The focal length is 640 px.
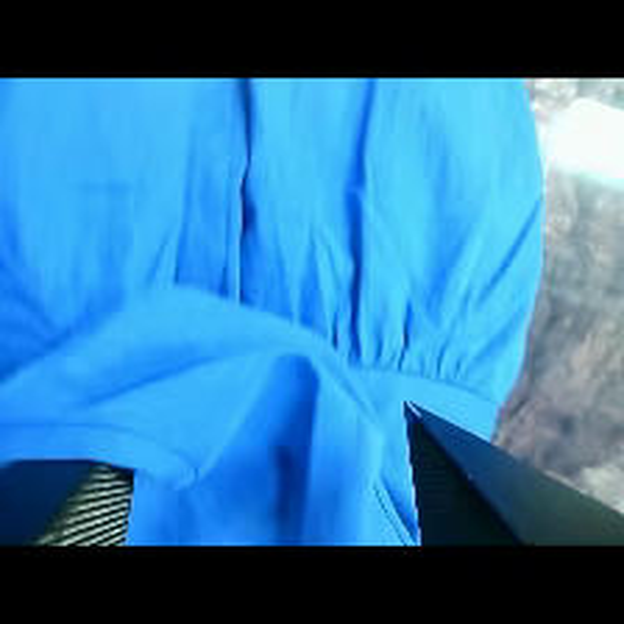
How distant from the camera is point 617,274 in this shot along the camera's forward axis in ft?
0.992

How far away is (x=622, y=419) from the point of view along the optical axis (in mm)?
318

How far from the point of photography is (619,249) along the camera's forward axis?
300 mm

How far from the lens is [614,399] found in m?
0.315
